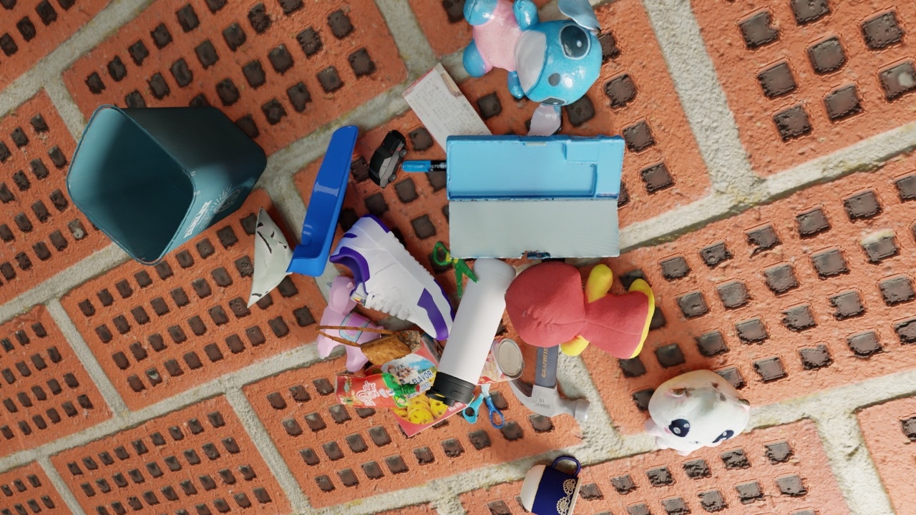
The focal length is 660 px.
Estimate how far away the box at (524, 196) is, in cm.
92.4
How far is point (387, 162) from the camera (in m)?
1.00
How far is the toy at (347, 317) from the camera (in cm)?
113.6
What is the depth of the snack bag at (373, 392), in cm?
112.9
